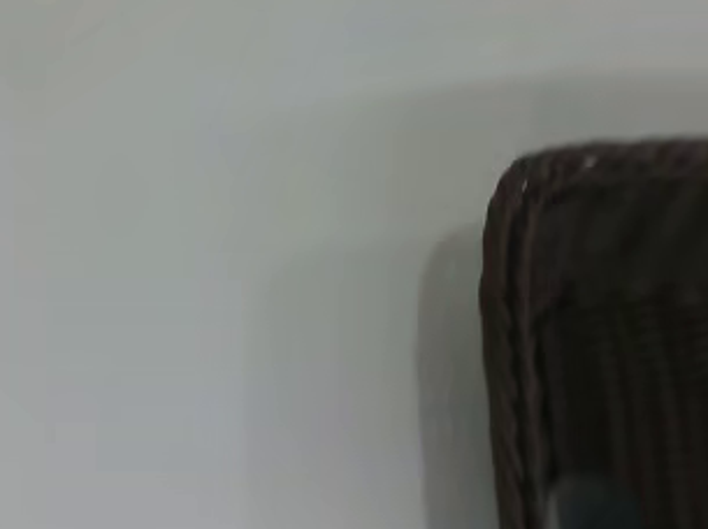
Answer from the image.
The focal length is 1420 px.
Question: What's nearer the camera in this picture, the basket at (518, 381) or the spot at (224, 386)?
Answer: The basket at (518, 381)

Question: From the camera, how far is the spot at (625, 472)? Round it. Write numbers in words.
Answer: Fifty-three centimetres

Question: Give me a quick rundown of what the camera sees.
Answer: A dark brown item with a rounded corner and a ridged, woven-looking rim comes in from the right edge. The rest is a plain, pale grey-white surface with soft shadows on it. The image is fairly blurry.

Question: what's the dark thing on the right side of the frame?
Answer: Looks like a dark brown woven basket

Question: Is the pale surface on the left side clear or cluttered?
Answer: It's clear, with nothing resting on it.

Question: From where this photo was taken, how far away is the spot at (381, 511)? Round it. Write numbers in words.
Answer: Fifty-three centimetres

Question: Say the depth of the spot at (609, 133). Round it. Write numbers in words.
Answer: Fifty-nine centimetres

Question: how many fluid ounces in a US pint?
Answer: There are 16 US fluid ounces in a US pint.

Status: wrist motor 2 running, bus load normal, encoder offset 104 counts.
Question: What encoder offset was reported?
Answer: 104 counts

